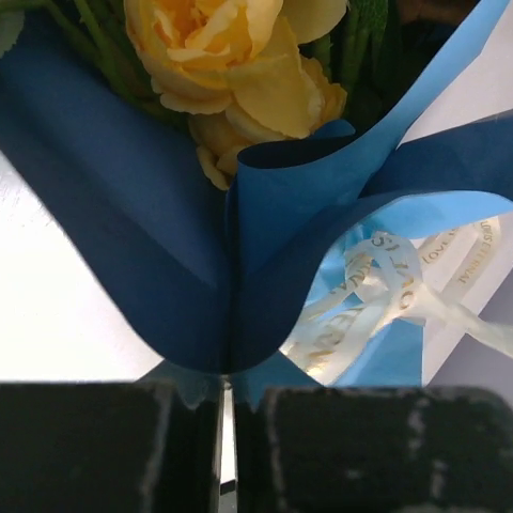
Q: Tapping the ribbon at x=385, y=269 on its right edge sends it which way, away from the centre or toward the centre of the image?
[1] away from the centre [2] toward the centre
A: 2
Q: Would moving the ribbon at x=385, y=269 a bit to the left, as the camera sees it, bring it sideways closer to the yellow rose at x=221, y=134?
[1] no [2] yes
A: 2
